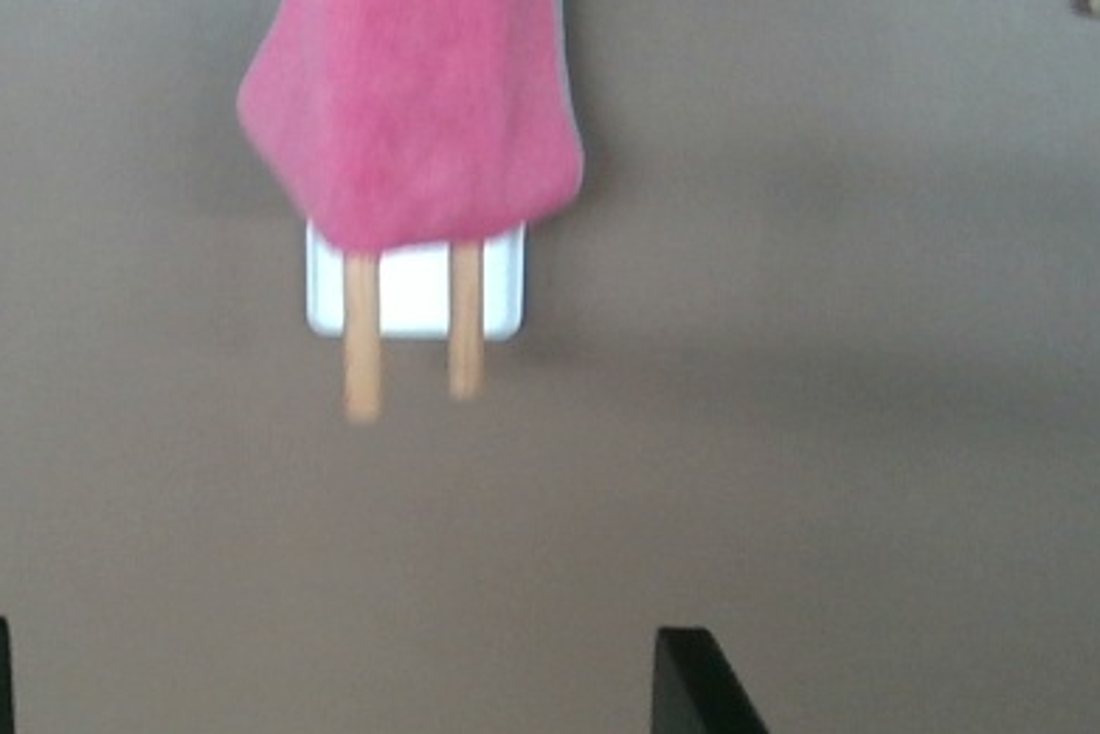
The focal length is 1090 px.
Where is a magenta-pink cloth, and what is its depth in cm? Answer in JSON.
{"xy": [403, 102], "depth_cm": 40.3}
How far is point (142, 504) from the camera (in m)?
0.58
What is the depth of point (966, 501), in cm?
54.9
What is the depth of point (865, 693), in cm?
57.5
